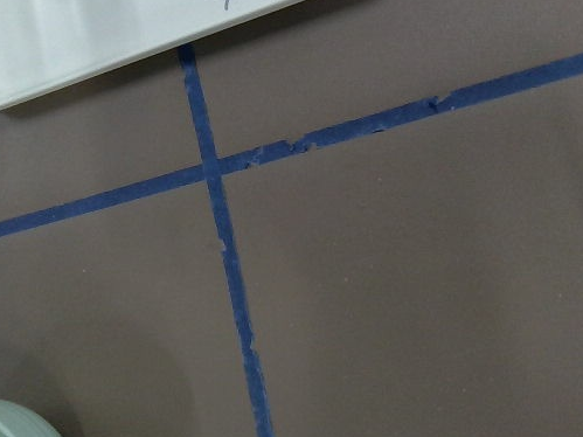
[INFO] the spot at pixel (56,250) compared to the spot at pixel (358,264), nearer: The spot at pixel (358,264)
[INFO] the spot at pixel (147,27) distance from lens: 32.5cm
[INFO] the spot at pixel (313,185) distance from lens: 29.8cm
[INFO] the spot at pixel (250,191) / the spot at pixel (358,264) distance: 7.4cm
[INFO] depth reading for the spot at pixel (250,191): 30.9cm
